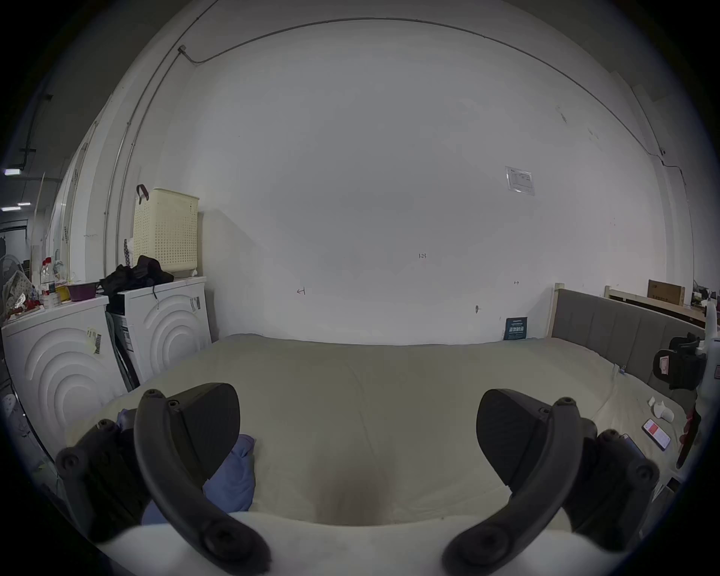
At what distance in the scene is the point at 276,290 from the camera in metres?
1.161

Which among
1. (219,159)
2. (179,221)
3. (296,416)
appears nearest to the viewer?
(296,416)

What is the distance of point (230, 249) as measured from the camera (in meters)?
1.145

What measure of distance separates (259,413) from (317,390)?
0.216m

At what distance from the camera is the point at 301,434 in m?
0.448

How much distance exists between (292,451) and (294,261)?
3.083 ft

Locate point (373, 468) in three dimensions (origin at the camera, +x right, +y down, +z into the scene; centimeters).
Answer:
(2.8, 38.7, 35.3)

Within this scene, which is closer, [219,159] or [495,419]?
[495,419]

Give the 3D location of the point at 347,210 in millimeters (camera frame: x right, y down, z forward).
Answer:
(-69, -416, 1077)

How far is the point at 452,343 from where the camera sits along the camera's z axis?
114.1 cm

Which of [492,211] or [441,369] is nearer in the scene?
[441,369]

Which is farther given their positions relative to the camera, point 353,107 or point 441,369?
point 353,107

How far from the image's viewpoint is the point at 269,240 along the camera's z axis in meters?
1.123

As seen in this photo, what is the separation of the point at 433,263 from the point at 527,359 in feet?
2.305

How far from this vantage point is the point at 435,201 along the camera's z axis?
3.424ft

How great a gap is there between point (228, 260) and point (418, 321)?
1.188 metres

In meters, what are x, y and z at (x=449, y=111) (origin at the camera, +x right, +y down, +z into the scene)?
(0.556, -1.105, 0.944)

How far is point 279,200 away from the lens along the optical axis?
42.77 inches

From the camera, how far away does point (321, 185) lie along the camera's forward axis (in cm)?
106.2

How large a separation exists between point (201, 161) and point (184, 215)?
0.496 meters

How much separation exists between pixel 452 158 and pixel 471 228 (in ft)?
1.394

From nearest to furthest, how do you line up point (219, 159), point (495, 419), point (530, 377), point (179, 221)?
point (495, 419) < point (530, 377) < point (179, 221) < point (219, 159)

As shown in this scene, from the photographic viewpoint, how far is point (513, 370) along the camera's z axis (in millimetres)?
708
